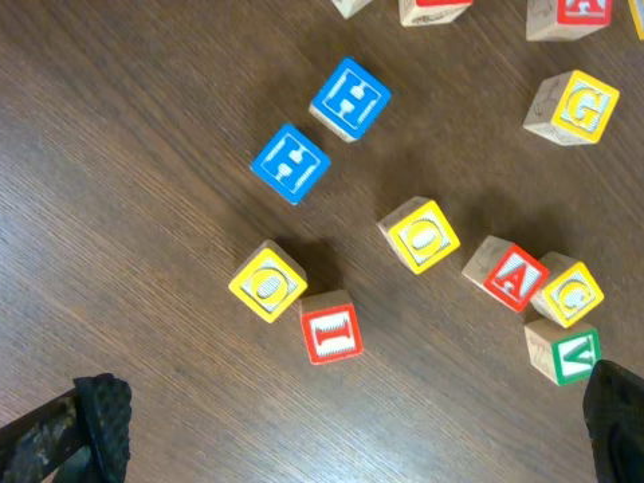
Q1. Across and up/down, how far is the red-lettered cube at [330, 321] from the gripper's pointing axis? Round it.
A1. left: 1 centimetre; down: 7 centimetres

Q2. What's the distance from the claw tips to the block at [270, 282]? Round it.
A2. 14 centimetres

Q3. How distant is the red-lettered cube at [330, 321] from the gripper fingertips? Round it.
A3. 14 centimetres

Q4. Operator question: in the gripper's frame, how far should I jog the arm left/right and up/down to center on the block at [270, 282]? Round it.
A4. left: 4 centimetres; down: 5 centimetres

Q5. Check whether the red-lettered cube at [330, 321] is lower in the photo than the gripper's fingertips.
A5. no

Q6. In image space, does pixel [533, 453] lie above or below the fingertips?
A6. below

